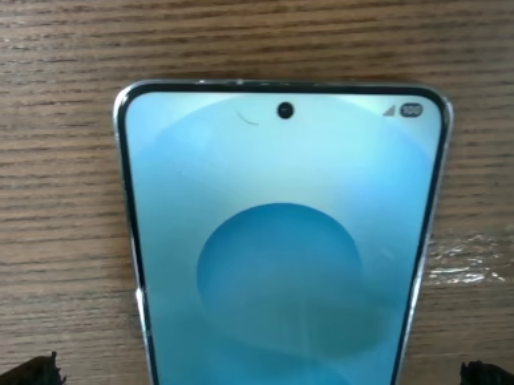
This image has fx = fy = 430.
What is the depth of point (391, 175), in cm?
9.7
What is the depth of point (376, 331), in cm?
11.6
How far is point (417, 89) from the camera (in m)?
0.09
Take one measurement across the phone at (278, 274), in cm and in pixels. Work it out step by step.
Real size ≈ 7.1 cm
Edge pixels: (136, 274), (420, 274)
Size in pixels = 420 - 136 = 284 px
